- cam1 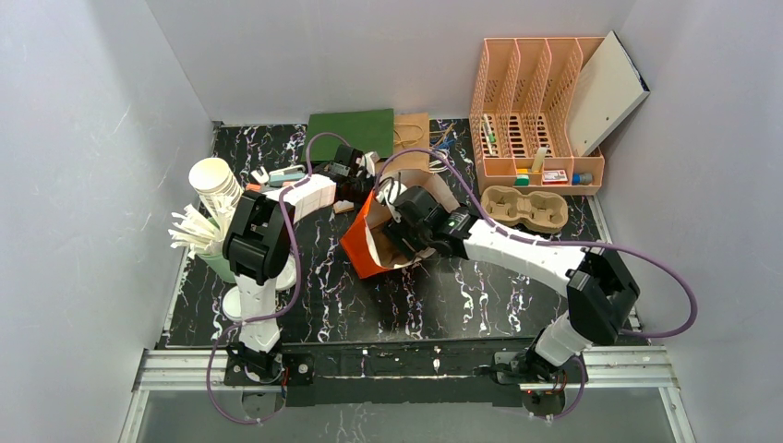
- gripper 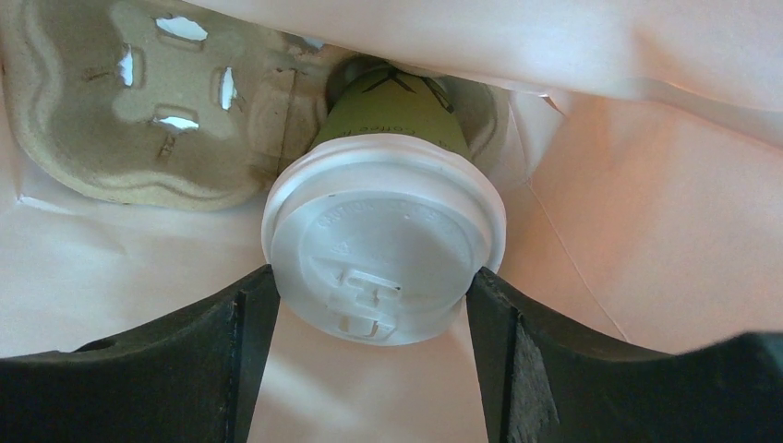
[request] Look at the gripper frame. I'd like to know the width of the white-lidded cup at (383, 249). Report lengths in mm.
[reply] approximately 81mm
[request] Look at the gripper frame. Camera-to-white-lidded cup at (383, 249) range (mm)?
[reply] approximately 127mm
